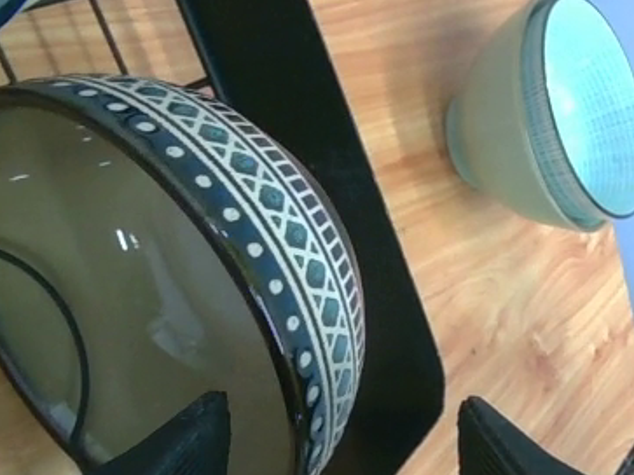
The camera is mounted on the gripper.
What's the range from the camera to pixel <411, 343>? Measure in millimetres.
=> About 249 mm.
Depth check: which is nearer the camera, pixel <386, 236> or pixel <507, 144>?
=> Pixel <386, 236>.
is pixel <299, 418> closer than 300 mm to the camera
Yes or no?
=> Yes.
Need depth of pixel <6, 367> from the camera. Measure in millimetres.
=> About 205 mm.
What's the range from the camera to pixel <297, 14>? Measure in millimetres.
=> About 230 mm.
